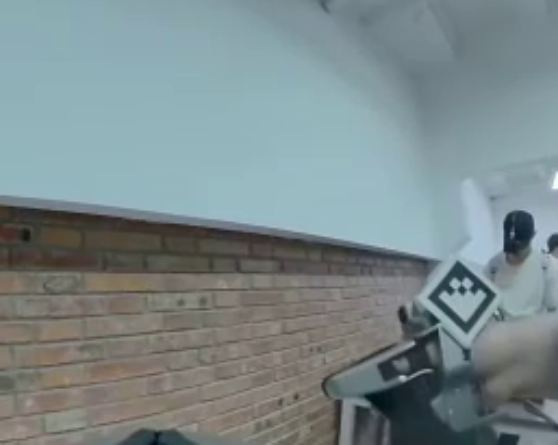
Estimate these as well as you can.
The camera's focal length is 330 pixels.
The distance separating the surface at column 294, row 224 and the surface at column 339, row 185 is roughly 43 centimetres.
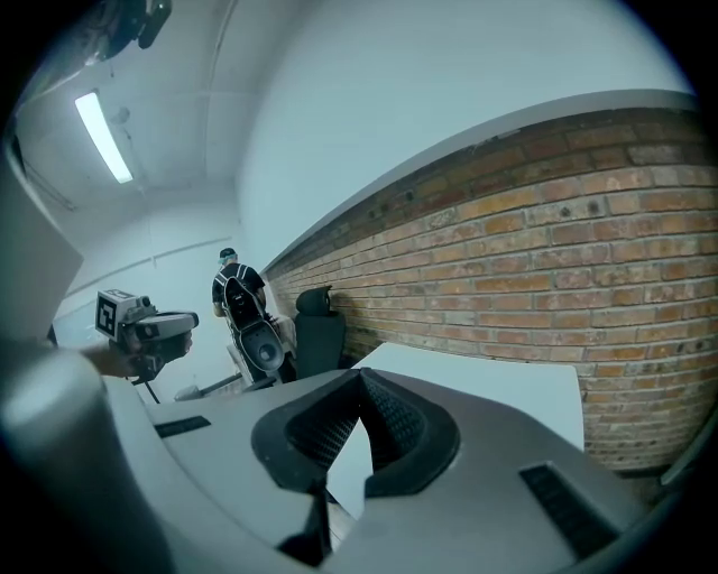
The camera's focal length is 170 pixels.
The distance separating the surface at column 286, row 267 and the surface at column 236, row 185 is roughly 192 centimetres.
